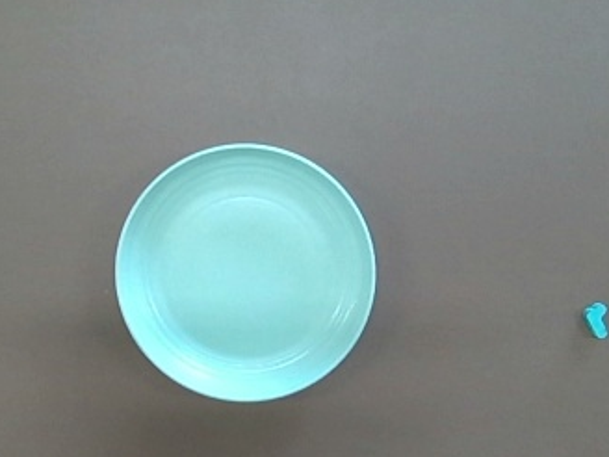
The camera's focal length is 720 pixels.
distance camera the green plate at pixel column 246, row 274
Answer in centimetres. A rough figure will do. Leave out the unit.
Answer: 56
How far into the scene is pixel column 487, row 162, counting from the camera? Answer in centimetres. A rough figure will do. Leave out the unit.
Answer: 57
please estimate depth for pixel column 12, row 342
Answer in centimetres. A rough figure will do. Leave out the unit.
Answer: 56
camera to pixel column 335, row 320 distance pls
Answer in centimetres. A rough figure will do. Leave out the unit.
Answer: 56
Tell me the distance from the viewpoint to pixel column 539, row 207. Answer in centimetres. A rough figure will do. Leave out the unit.
Answer: 58
depth of pixel column 247, row 179
Answer in centimetres. A rough figure will do. Leave out the unit.
Answer: 56
pixel column 285, row 147 further than 40 centimetres from cam
(yes/no)
Answer: Yes
I want to know how far the green plate at pixel column 246, row 274 is from pixel column 487, row 162. Answer in centimetres. A rough figure will do. Leave out the unit.
Answer: 20
